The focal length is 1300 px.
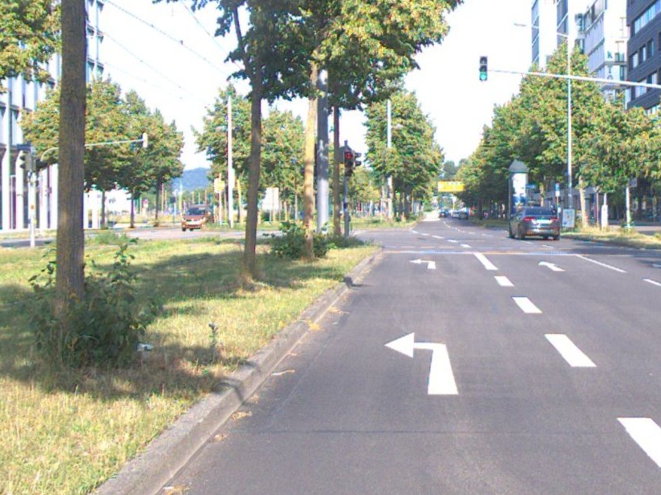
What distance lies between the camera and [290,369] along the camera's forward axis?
11861 mm

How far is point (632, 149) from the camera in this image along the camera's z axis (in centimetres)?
5704

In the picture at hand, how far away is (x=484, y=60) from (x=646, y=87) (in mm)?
5632

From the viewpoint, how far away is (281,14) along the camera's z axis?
1907cm

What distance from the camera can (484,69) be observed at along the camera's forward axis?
43.5 m

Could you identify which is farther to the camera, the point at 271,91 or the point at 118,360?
the point at 271,91

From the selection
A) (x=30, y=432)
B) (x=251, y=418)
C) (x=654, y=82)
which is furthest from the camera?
(x=654, y=82)

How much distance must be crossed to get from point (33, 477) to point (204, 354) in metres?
4.91

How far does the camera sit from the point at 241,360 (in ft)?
36.8

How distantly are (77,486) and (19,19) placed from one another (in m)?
35.5

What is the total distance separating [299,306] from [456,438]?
7846 millimetres

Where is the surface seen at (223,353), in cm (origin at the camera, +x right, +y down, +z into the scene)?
(-92, 88, 1146)

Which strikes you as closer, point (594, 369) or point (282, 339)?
point (594, 369)

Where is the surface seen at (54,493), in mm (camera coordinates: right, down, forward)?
(-1251, 1070, 6108)

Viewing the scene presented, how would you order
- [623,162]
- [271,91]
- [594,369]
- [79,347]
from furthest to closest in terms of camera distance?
[623,162] → [271,91] → [594,369] → [79,347]

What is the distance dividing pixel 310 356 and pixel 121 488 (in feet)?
21.8

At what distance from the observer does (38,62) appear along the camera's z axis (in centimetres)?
4126

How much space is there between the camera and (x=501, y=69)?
43602mm

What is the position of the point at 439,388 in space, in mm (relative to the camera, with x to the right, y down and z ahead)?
(918, 1130, 10875)

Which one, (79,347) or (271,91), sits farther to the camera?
(271,91)

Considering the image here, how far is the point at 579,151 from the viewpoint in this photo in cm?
7355

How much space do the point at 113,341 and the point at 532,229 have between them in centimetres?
4630

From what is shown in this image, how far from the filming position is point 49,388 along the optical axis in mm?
9534
